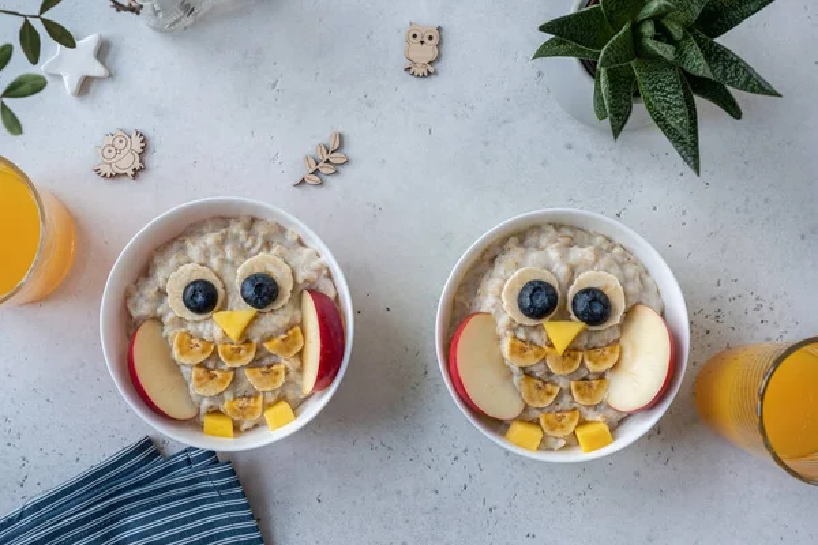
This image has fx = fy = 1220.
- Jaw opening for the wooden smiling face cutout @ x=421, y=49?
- 23 millimeters
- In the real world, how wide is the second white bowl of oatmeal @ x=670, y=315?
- 155 millimeters
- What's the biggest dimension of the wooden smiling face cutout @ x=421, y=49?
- 34 millimeters
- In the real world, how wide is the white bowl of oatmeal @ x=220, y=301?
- 155 millimeters
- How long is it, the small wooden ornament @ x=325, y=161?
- 44 millimeters
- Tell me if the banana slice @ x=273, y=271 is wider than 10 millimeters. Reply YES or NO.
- YES
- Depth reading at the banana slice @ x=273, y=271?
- 746 millimeters
